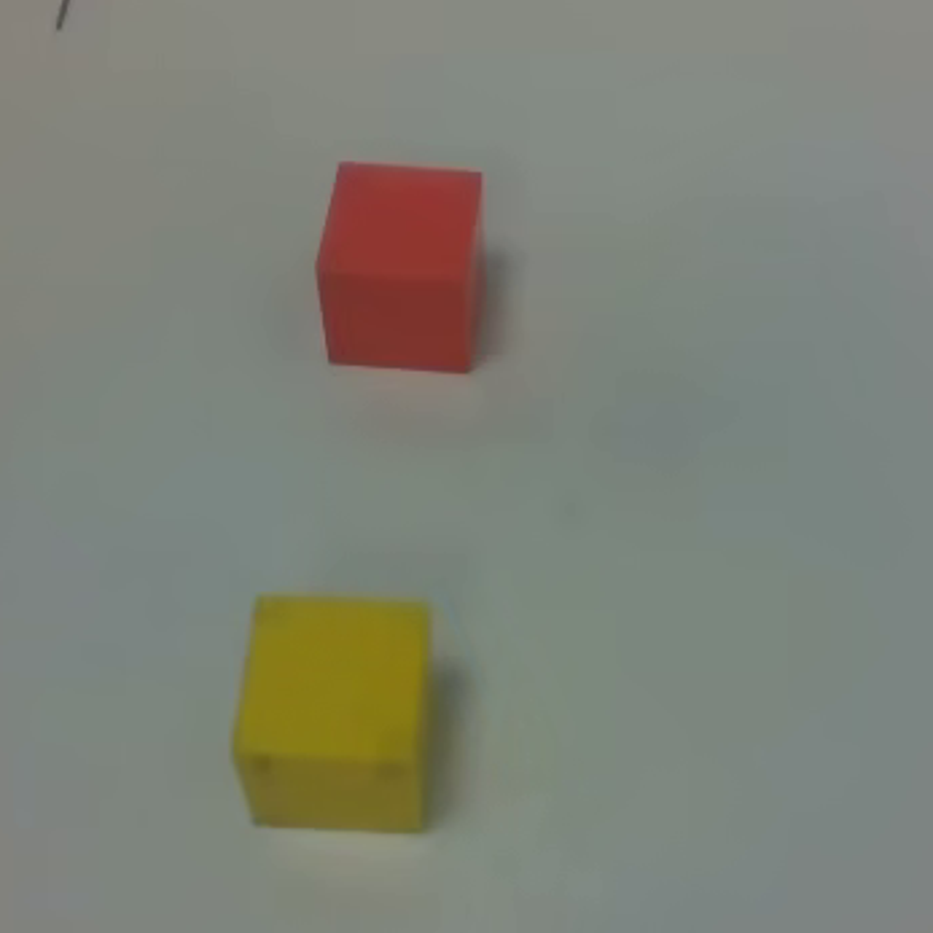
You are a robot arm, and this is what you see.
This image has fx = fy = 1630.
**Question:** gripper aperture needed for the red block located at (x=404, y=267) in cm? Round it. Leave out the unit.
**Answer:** 4

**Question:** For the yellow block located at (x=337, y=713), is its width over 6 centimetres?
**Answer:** no

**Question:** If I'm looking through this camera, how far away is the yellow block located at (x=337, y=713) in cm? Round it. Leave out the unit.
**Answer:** 36

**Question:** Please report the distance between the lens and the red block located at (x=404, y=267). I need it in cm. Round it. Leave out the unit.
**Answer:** 44

